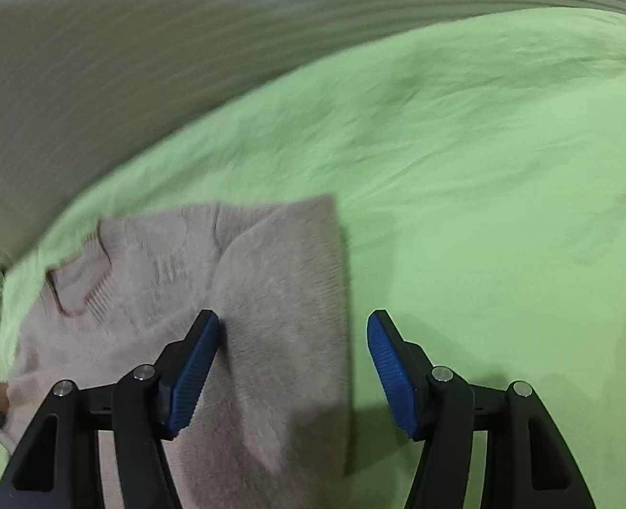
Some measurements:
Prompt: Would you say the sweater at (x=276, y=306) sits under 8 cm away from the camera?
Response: Nope.

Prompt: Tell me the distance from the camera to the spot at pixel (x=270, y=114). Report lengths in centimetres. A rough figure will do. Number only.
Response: 18

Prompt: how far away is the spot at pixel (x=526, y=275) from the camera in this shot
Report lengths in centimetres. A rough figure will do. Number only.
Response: 11

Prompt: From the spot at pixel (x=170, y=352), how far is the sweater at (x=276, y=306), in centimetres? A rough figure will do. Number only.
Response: 5

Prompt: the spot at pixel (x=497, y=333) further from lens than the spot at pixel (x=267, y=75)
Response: Nope.

